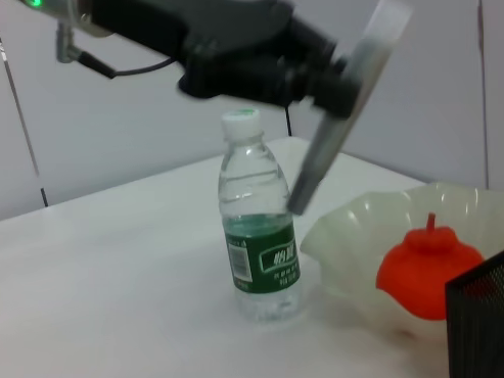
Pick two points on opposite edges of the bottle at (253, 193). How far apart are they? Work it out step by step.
Actual size: about 18.0 cm
Opposite edges: (241, 109), (271, 320)
Size in the image = sqrt((271 - 241)^2 + (320 - 109)^2) = 213 px
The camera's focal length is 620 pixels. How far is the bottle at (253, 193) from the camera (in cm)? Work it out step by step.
Distance = focal length * actual size / size in the image = 620 * 18.0 / 213 = 52.4 cm
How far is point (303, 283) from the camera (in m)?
0.577
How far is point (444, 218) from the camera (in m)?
0.592
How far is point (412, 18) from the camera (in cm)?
70.2
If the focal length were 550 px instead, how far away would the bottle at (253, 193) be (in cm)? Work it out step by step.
Distance = focal length * actual size / size in the image = 550 * 18.0 / 213 = 46.5 cm
